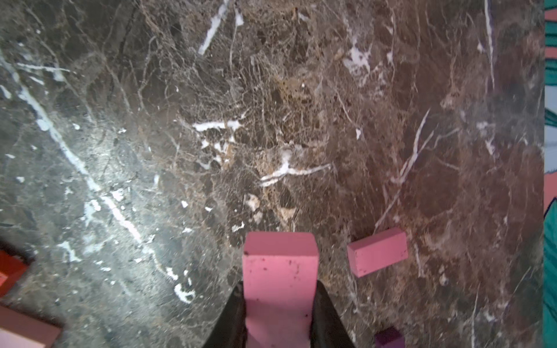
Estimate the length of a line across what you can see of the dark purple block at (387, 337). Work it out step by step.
Real span ≈ 3.2 cm
Opposite edges: (374, 337), (403, 337)
Span in the image = 403 - 374 = 29 px
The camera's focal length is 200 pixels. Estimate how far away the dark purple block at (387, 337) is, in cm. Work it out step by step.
Distance from the camera = focal length · real span / span in the image = 200 · 3.2 / 29 = 22.1 cm
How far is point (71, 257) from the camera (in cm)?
15.9
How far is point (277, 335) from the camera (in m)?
0.09
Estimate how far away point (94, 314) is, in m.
0.17
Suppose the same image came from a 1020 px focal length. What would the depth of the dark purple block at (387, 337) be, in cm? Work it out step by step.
Distance from the camera = focal length · real span / span in the image = 1020 · 3.2 / 29 = 112.6 cm
